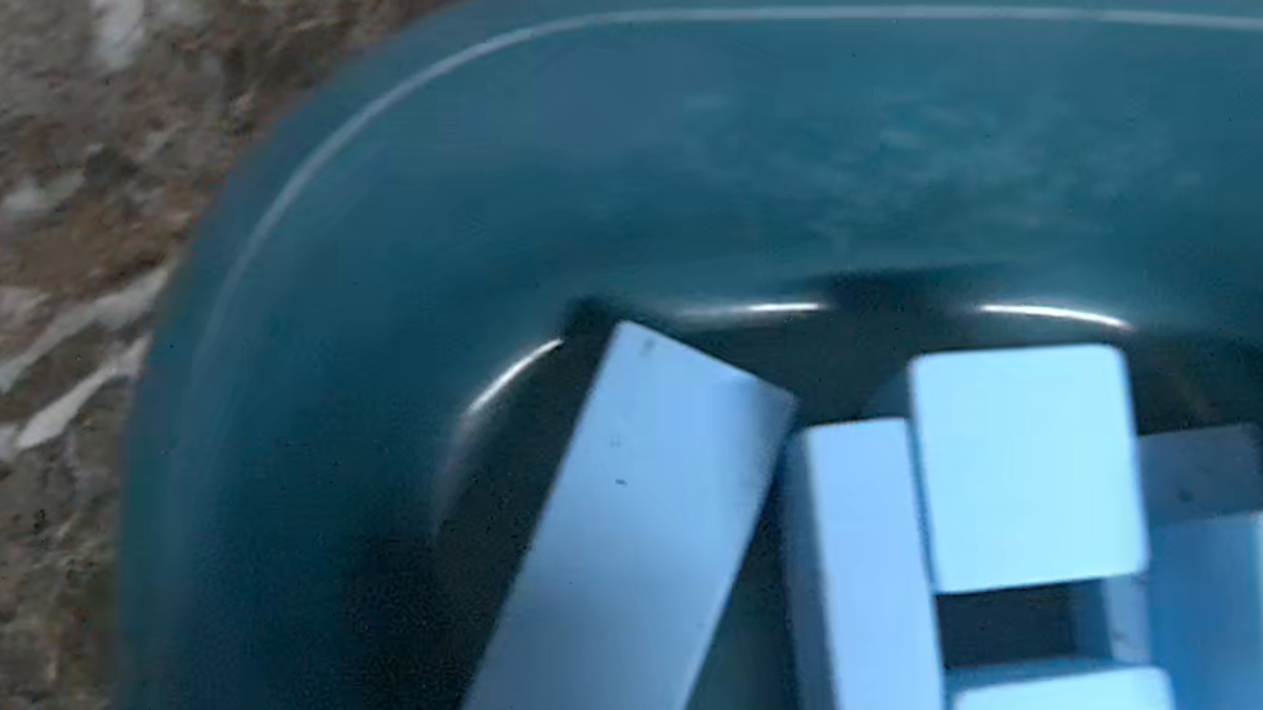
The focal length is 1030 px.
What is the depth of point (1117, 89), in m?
0.12
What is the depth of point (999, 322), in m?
0.17
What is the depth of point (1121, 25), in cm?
11.0
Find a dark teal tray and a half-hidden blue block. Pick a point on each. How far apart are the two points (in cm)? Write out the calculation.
Dark teal tray: pixel (837, 172), depth ≈ 13.6 cm
Half-hidden blue block: pixel (674, 454), depth ≈ 14.7 cm
Difference across the image ≈ 4.1 cm
Depth difference = 14.7 - 13.6 = 1.1 cm
Distance = √(difference across the image² + depth difference²) = √(4.1² + 1.1²) = 4.2 cm
